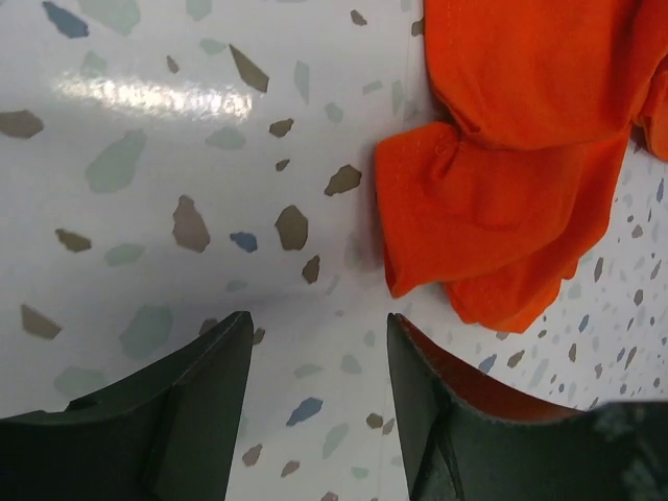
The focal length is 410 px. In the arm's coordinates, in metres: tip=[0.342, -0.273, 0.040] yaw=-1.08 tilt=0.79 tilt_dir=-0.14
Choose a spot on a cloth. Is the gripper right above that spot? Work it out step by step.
Cloth: at (495, 200)
Spot straight below the gripper: (285, 297)
Gap right in the image ~ 0.087 m
Gap up in the image ~ 0.040 m
Image right, in the arm's axes = (cos(yaw), sin(yaw)) = (cos(-1.08), sin(-1.08)) = (0.471, -0.882)
Image up, in the arm's axes = (-sin(yaw), cos(yaw)) = (0.882, 0.471)
Move = gap right * image right + gap up * image up = 0.087 * (0.471, -0.882) + 0.040 * (0.882, 0.471) = (0.076, -0.058) m
New position = tip + move = (0.342, -0.273) + (0.076, -0.058) = (0.418, -0.331) m
Length of the move = sqrt(0.076**2 + (-0.058)**2) = 0.096 m
Lined up (within 0.02 m)? 0.096 >= 0.02, so no
